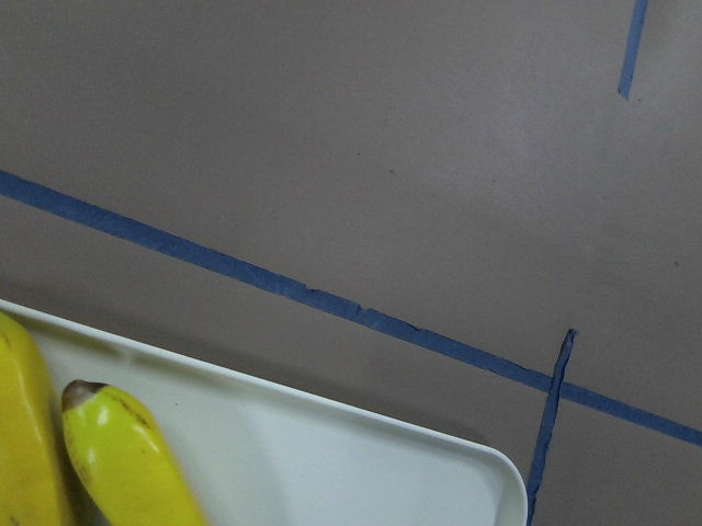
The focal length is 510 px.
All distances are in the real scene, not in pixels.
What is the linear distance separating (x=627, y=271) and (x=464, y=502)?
185 mm

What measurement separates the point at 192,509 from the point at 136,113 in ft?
0.577

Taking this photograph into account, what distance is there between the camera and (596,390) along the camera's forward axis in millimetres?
320

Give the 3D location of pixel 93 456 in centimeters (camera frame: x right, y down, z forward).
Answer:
(-9.4, 7.0, 18.7)

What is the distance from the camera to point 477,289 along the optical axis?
29.6 centimetres

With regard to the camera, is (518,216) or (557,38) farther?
(557,38)

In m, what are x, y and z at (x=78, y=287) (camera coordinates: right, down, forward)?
(-0.120, 0.010, 0.224)

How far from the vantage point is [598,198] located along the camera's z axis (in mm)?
335

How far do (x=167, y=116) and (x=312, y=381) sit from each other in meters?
0.147

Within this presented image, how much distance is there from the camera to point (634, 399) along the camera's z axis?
331 millimetres

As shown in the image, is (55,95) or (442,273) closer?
(55,95)

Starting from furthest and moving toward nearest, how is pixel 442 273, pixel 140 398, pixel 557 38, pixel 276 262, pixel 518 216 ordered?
pixel 557 38
pixel 518 216
pixel 442 273
pixel 276 262
pixel 140 398

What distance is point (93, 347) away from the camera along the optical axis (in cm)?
22.2

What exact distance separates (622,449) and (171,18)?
0.360m

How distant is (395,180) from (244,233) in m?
0.090

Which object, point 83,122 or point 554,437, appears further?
point 554,437

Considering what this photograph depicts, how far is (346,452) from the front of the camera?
257 mm

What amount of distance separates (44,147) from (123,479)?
5.74 inches

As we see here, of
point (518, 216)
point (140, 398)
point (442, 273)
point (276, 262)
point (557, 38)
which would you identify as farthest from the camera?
point (557, 38)

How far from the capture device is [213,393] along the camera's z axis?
0.238 m

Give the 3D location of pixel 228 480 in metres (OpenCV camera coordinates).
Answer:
(-0.057, 0.100, 0.237)

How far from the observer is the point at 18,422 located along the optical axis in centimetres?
18.2

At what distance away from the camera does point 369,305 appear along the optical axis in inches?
10.69
